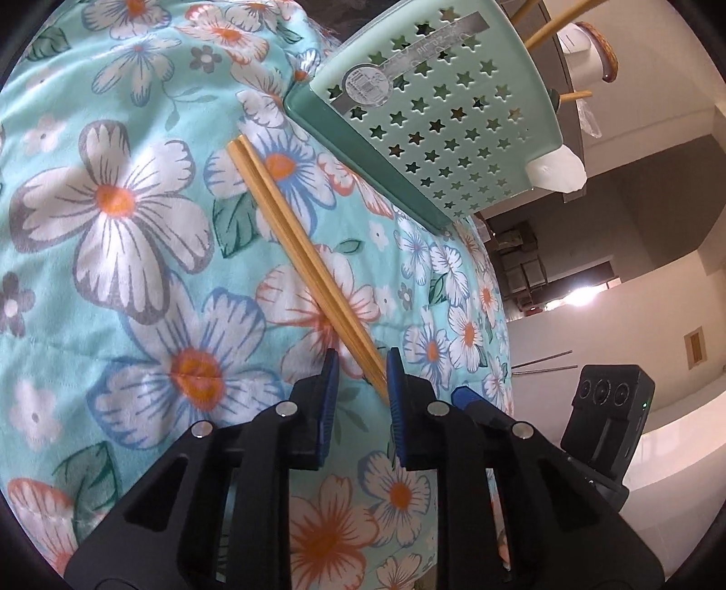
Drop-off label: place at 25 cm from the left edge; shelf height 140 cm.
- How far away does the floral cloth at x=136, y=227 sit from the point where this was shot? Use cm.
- 6.4 cm
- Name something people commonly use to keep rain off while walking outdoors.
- An umbrella
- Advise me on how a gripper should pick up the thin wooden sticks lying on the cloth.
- Grip both gently around the middle.
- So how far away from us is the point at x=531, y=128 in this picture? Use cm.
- 13.6 cm
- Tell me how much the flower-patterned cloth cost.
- I can't tell what the cloth cost from a photo.
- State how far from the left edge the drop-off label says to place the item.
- 25 cm
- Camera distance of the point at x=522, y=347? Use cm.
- 220.1 cm
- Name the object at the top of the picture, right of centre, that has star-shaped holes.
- It is a pale green plastic basket-like holder.
